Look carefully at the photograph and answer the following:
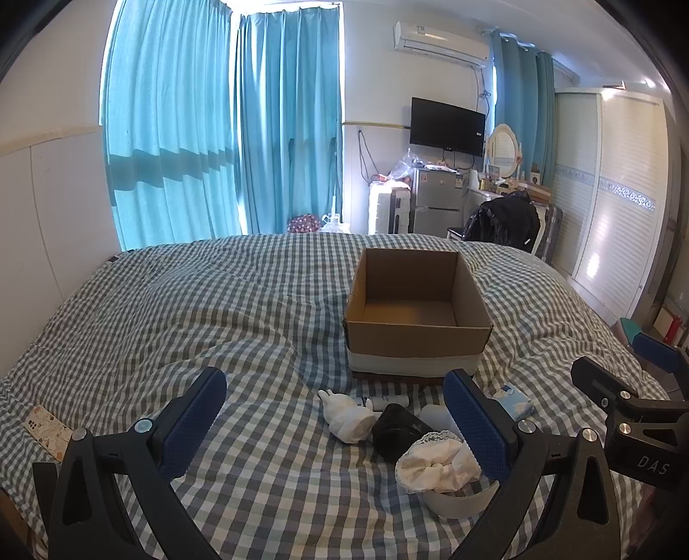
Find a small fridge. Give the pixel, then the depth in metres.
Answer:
[437,200], 1.857 metres

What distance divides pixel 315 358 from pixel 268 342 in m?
0.078

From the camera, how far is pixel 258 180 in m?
2.157

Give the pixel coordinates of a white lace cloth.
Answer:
(437, 463)

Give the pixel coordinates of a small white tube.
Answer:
(390,401)

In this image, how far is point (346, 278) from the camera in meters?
0.586

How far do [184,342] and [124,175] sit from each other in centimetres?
93.1

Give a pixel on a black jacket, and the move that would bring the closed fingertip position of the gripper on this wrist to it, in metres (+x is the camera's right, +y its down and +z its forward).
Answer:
(504,221), offset (0.921, -0.434, 1.051)

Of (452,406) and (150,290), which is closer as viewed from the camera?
(452,406)

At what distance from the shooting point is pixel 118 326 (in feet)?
1.401

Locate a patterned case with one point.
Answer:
(48, 429)

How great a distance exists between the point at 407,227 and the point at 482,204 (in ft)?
2.412

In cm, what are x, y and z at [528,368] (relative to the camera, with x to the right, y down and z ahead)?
(28.4, 10.7, 30.2)

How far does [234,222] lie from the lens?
210.4 centimetres

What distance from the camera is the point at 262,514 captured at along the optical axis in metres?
0.140

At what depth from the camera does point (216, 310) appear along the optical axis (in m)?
0.418

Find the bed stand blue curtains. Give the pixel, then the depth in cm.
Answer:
(224, 129), 165.8 cm

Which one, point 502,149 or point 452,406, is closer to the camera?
point 452,406

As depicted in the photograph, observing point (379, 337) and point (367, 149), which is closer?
point (379, 337)

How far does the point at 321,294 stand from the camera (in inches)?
21.19

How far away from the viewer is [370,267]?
50.0 centimetres

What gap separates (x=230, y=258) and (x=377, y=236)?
1.332 feet

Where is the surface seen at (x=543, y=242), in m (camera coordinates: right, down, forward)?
(2.063, -0.519, 1.975)
